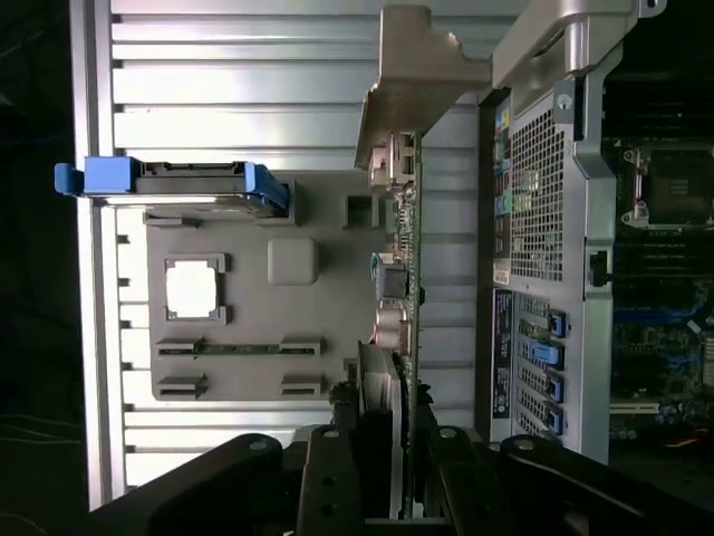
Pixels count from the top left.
Could you estimate how far the surface at (497, 365) is from the camera?
A: 4.3 in
B: 8.2 in
C: 15.7 in
Answer:
C: 15.7 in
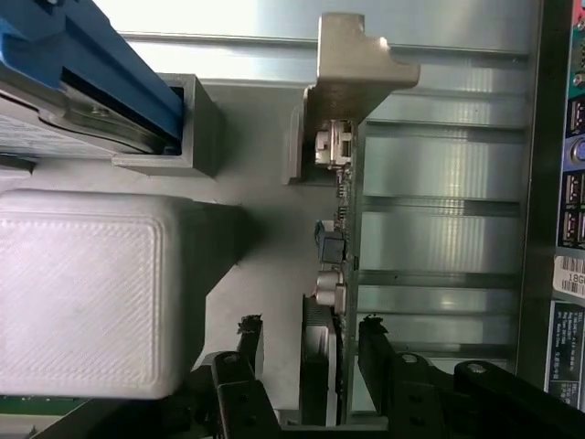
Could you estimate how far the surface at (301, 64) is from the camera?
A: 11.6 in
B: 7.5 in
Answer:
B: 7.5 in
